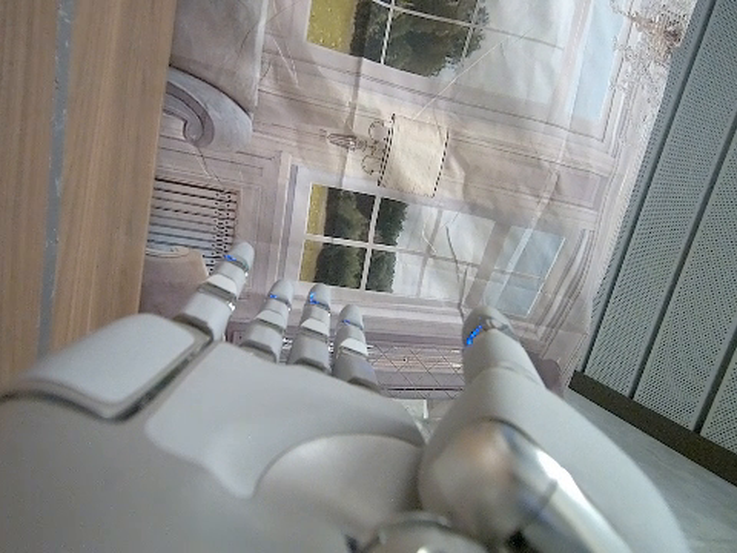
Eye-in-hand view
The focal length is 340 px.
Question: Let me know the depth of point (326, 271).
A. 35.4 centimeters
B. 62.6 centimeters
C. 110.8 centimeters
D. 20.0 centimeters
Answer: B

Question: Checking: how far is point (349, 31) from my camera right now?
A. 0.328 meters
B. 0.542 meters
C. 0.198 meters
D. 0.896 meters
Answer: B

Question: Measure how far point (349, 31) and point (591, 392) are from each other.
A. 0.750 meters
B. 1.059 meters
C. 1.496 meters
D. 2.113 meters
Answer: C

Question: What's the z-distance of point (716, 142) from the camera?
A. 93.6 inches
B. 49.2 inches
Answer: B

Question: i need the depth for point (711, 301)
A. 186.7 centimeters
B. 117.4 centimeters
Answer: B

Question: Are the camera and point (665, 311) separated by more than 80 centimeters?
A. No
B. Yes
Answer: B

